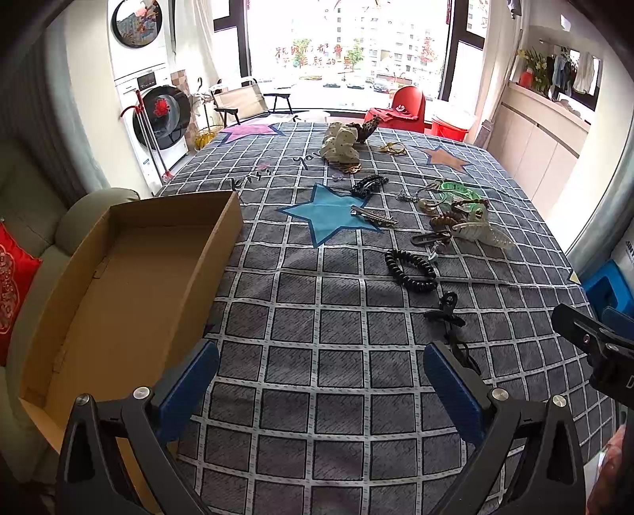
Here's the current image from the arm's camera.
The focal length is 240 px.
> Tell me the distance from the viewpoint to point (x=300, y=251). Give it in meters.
The depth of point (x=300, y=251) is 0.270 m.
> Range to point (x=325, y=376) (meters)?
In this image, the depth of point (x=325, y=376) is roughly 0.186 m.
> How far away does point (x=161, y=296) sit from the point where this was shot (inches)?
The range from the camera to point (x=161, y=296) is 9.0 in.
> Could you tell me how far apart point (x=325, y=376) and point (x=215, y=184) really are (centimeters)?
Point (x=325, y=376) and point (x=215, y=184) are 34.1 cm apart.
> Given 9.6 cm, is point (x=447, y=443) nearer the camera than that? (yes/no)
no
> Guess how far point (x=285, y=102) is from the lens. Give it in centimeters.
The camera is separated from point (x=285, y=102) by 153.6 cm.
